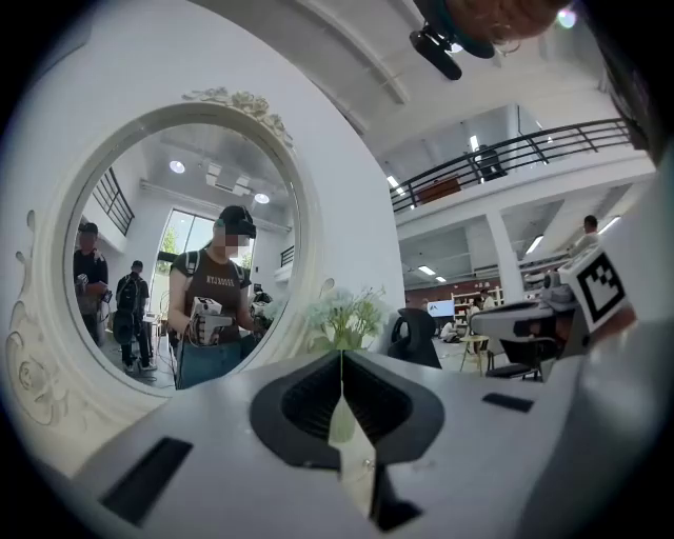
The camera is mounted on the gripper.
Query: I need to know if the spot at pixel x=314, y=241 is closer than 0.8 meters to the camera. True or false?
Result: True.
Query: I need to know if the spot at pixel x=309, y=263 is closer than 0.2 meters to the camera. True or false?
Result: False.
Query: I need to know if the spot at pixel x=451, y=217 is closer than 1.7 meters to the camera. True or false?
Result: False.
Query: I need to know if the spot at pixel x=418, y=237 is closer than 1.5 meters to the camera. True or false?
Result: False.
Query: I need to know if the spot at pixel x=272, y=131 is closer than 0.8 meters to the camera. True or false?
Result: True.
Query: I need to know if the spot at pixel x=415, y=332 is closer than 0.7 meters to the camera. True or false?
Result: True.
